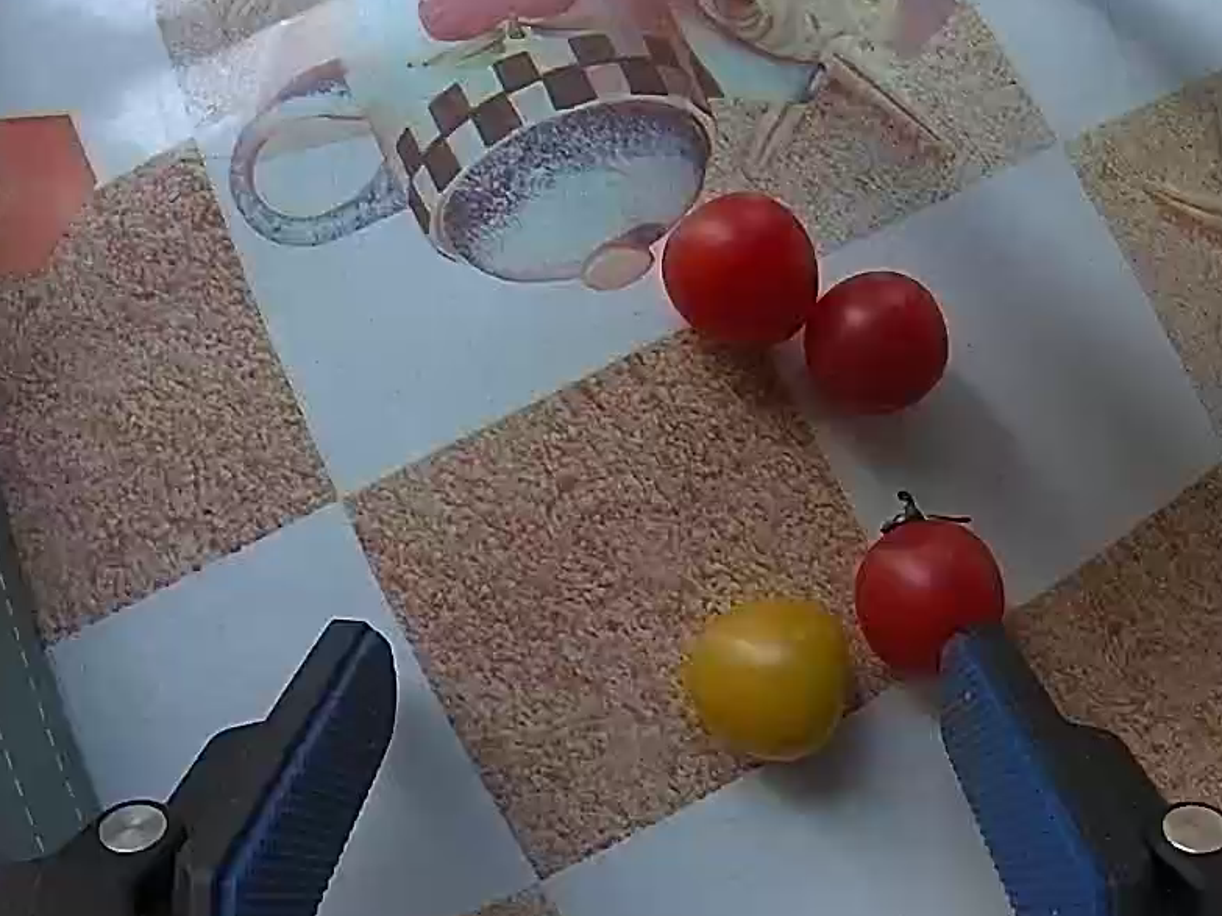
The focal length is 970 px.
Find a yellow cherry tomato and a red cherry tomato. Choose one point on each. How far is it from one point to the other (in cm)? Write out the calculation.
Yellow cherry tomato: pixel (770, 676), depth ≈ 11.6 cm
Red cherry tomato: pixel (926, 593), depth ≈ 12.0 cm
Difference in the image plane ≈ 2.3 cm
Depth difference = 12.0 - 11.6 = 0.4 cm
Total distance = sqrt(difference in the image plane^2 + depth difference^2) = sqrt(2.3^2 + 0.4^2) = 2.3 cm
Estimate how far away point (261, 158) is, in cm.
13.8
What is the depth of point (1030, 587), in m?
0.139
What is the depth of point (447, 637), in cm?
12.9
